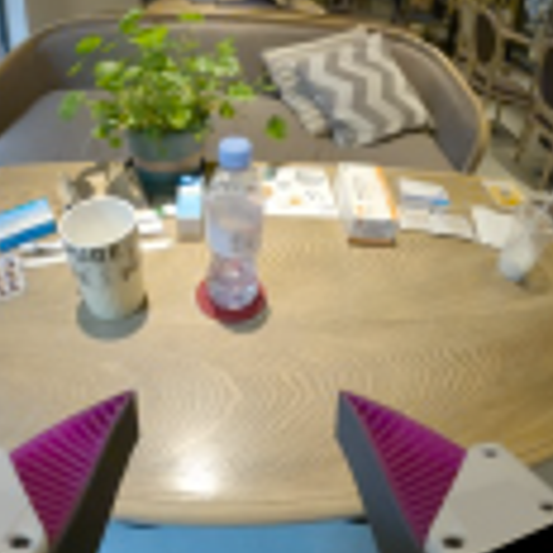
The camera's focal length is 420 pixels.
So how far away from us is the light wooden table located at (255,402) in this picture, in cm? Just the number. 44.1
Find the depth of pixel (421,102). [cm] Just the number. 142.6
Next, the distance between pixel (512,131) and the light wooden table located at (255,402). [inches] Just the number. 142.6
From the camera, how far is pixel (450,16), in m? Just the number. 4.718
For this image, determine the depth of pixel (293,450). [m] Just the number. 0.405
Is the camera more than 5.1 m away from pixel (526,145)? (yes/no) No
